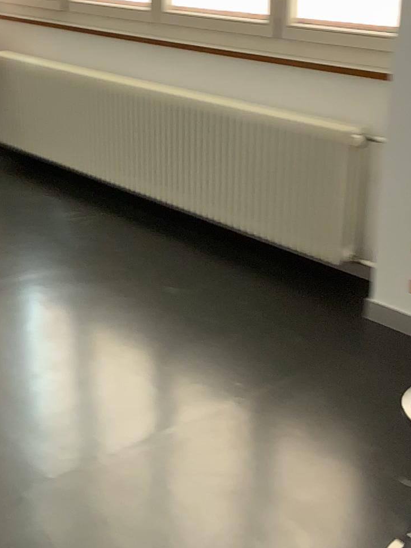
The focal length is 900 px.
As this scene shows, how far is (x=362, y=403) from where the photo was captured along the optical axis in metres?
3.05

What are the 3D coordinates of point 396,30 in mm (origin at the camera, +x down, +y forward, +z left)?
(-861, 3219, -673)

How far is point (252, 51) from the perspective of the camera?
4.26m

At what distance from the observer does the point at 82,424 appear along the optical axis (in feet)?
9.51

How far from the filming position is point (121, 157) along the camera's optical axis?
495 centimetres

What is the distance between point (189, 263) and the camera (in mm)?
4225

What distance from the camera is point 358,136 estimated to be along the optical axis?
379 cm

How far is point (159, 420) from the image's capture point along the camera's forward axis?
2.93 m

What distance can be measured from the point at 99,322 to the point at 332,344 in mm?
911

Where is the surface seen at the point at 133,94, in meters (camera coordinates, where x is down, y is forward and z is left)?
(-0.95, 4.74, 0.38)

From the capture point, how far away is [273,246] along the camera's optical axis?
168 inches

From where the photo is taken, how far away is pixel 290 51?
4067 mm

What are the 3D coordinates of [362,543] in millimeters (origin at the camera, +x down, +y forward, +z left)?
(693, 2411, -402)
